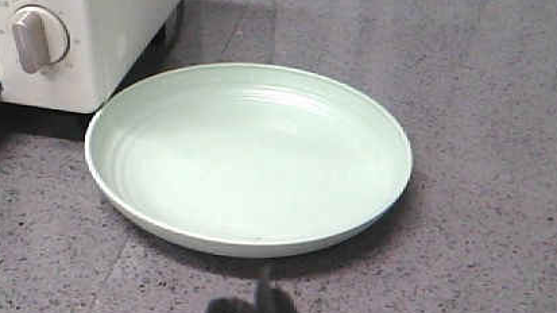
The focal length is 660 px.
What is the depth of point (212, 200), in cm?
39.1
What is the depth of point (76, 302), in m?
0.327
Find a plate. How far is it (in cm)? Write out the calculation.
Location: (229, 159)
Edge pixels: (86, 160), (410, 160)
Span in pixels = 410 − 86 = 324 px
Physical span ≈ 18.9 cm
Depth = focal length × physical span / span in pixels = 660 × 18.9 / 324 = 38.5 cm
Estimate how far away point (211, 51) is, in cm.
56.2
